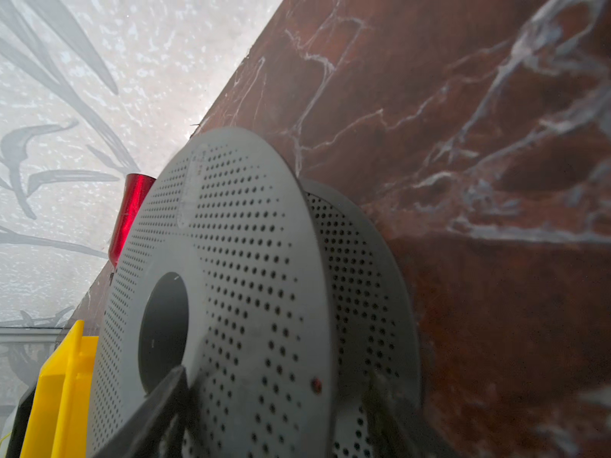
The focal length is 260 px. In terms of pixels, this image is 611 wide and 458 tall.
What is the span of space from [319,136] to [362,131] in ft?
0.11

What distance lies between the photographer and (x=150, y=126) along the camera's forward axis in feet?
1.12

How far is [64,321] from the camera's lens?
0.64 metres

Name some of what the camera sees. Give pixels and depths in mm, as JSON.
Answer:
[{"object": "grey perforated spool", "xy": [253, 237], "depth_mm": 89}]

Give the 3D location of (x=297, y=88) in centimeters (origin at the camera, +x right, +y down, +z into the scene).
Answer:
(-0.8, -10.5, 20.6)

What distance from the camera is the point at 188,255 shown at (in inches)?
4.53

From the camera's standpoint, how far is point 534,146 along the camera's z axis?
0.11 m

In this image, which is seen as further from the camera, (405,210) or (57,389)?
(57,389)

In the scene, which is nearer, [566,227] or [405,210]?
[566,227]

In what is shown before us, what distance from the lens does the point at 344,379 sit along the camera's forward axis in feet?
0.40

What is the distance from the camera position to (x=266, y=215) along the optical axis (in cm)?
8.9

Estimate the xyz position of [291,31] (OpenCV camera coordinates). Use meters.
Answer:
(-0.014, -0.166, 0.233)

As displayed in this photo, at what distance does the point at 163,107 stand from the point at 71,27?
110 mm

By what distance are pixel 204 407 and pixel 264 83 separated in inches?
9.52

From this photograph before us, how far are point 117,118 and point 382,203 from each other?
0.37 meters

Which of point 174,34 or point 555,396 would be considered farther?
point 174,34

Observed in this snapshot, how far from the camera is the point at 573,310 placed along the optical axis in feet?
0.30

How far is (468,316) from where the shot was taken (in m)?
0.10
